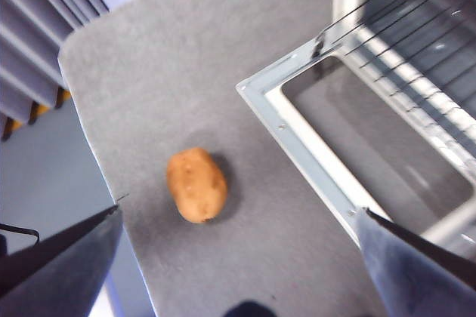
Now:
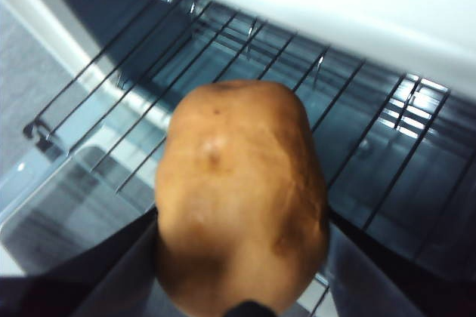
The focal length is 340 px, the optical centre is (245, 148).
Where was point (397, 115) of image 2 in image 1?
out of view
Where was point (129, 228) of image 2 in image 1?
on the gripper
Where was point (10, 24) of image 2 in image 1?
out of view
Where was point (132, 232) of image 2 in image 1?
on the gripper
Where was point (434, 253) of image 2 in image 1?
out of view
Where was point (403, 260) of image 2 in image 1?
on the gripper
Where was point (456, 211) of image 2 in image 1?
out of view
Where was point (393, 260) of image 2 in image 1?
on the gripper
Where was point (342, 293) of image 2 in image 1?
on the gripper
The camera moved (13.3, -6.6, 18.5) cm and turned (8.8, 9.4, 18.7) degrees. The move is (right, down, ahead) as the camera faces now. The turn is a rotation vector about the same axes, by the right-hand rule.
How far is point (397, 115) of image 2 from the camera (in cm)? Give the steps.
Match in image 1: out of view, so can't triangulate
Estimated depth ≈ 24.8 cm
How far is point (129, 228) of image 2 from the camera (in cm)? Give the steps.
Match in image 1: it moves with the camera, so can't triangulate
Estimated depth ≈ 10.6 cm
